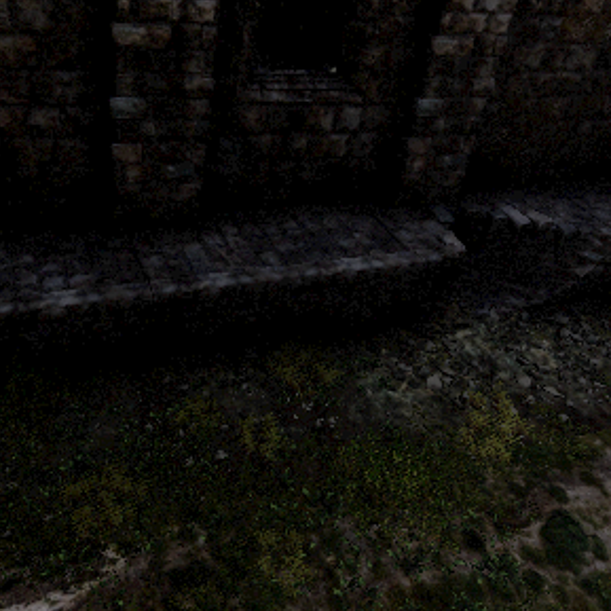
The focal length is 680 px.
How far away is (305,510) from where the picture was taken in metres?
7.80

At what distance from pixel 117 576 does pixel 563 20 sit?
10117 millimetres

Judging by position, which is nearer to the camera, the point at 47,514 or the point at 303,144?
the point at 47,514

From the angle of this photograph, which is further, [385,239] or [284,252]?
[385,239]

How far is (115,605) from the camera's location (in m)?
6.51

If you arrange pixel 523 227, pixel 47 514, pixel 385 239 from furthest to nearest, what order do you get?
pixel 523 227, pixel 385 239, pixel 47 514

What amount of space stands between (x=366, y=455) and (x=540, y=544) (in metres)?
1.98

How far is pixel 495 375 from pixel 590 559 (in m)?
2.68

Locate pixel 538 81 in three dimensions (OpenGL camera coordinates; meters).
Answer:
(3.86, 3.83, -11.43)

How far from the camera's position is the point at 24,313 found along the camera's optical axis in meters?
7.81

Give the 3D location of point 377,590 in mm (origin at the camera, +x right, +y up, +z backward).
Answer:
(629, -2680, -7298)

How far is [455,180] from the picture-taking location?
11.6m

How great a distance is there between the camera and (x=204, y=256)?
9430mm

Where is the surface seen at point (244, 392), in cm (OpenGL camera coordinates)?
(-84, -104, -897)

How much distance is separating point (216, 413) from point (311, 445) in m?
1.19

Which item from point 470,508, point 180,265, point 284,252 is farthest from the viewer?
point 284,252

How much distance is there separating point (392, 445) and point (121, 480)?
3.32 meters

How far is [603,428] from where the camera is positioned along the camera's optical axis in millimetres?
9966

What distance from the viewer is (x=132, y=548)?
697 centimetres

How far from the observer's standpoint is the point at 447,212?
37.8 ft

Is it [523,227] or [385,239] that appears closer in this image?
[385,239]

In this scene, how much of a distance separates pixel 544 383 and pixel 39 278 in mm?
7174

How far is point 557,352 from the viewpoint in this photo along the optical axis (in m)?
11.1
